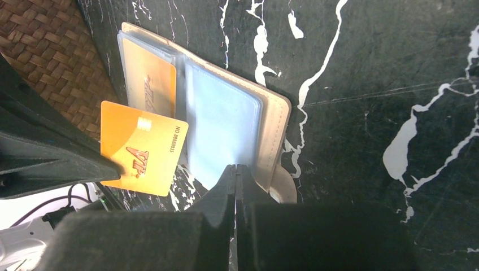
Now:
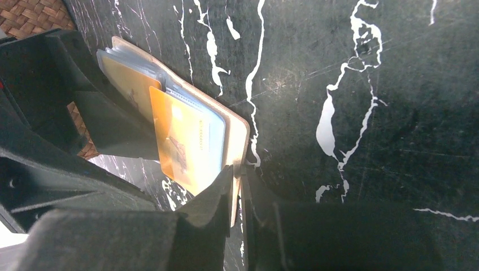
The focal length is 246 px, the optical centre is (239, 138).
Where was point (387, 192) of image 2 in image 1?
[465, 226]
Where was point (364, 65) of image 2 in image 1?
[474, 89]
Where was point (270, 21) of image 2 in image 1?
[351, 23]
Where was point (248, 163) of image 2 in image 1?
[283, 172]
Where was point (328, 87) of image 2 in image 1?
[414, 108]
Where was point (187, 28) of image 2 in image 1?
[230, 17]
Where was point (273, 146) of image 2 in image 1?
[321, 160]
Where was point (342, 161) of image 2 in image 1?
[412, 187]
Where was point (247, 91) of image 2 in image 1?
[299, 98]
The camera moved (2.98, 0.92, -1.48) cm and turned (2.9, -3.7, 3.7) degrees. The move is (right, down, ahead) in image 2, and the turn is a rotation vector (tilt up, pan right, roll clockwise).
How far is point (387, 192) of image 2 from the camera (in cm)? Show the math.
Same point in image 1: (465, 226)
Lens distortion: small
Without the rotation = (465, 226) rotated by (-2.9, 3.7, -3.7) degrees = (507, 230)
Disparity in x = 507 - 387 = 120 px
Pixels from centre = 507 - 239 = 268 px
Depth = (focal length · move right - pixels from centre · move ahead) / disparity = (246 · 2.98 - 268 · (-1.48)) / 120 = (733.08 - (-396.64)) / 120 = 1129.72 / 120 = 9.4 cm
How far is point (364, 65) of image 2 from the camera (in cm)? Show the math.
Same point in image 1: (474, 89)
Lens distortion: small
Without the rotation = (474, 89) rotated by (-2.9, 3.7, -3.7) degrees = (500, 83)
Disparity in x = 500 - 364 = 136 px
Pixels from centre = 500 - 239 = 261 px
Depth = (focal length · move right - pixels from centre · move ahead) / disparity = (246 · 2.98 - 261 · (-1.48)) / 136 = (733.08 - (-386.28)) / 136 = 1119.36 / 136 = 8.2 cm
